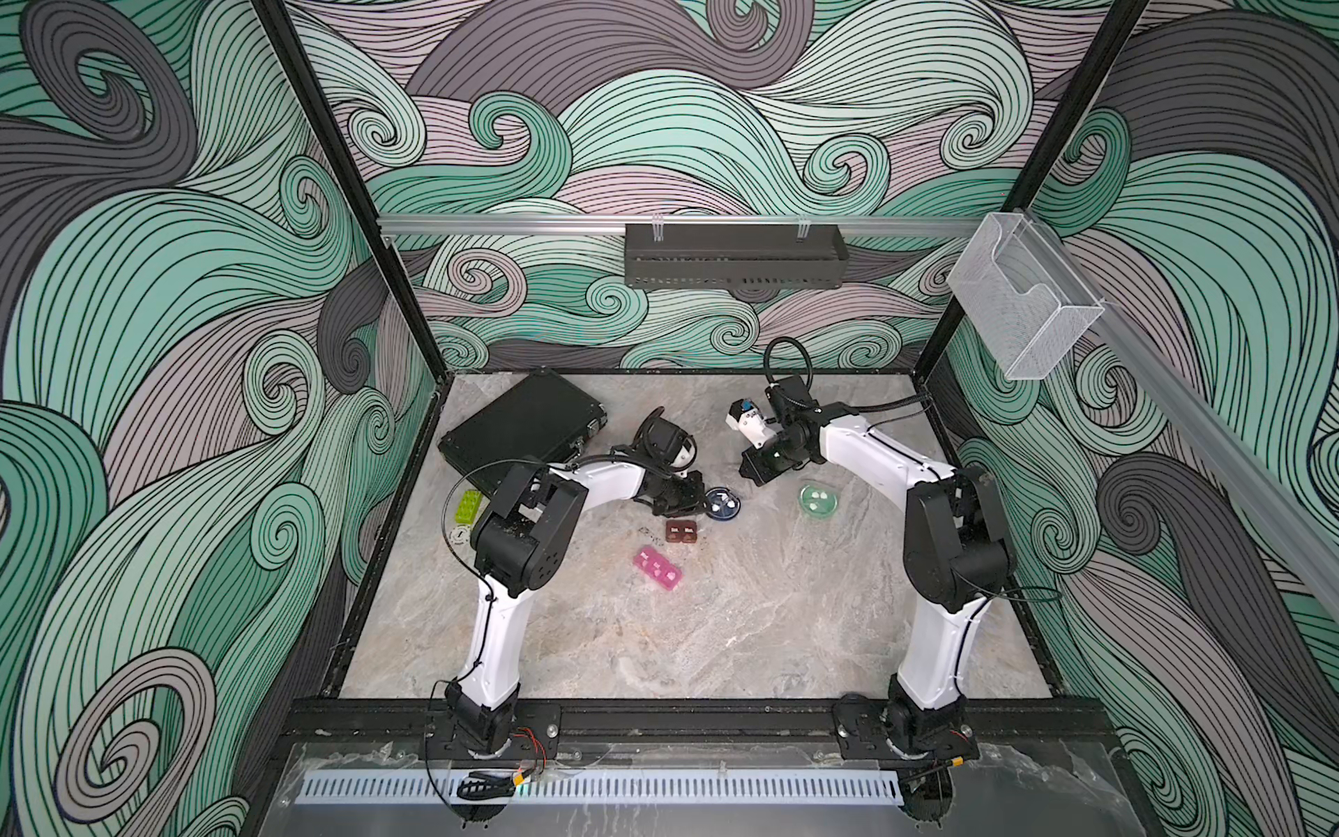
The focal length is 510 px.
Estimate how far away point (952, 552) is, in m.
0.51
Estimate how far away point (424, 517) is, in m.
0.99
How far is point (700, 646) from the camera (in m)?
0.83
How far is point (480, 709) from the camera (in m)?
0.63
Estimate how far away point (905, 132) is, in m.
0.86
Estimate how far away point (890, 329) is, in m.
1.20
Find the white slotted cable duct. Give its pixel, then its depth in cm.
(540, 787), 71.2 cm
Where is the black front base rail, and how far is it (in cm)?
(704, 718), 77.3 cm
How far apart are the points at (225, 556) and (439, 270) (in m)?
0.65
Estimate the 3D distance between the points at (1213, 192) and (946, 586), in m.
0.60
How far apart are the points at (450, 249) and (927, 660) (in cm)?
106.7
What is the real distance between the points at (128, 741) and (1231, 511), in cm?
127.0
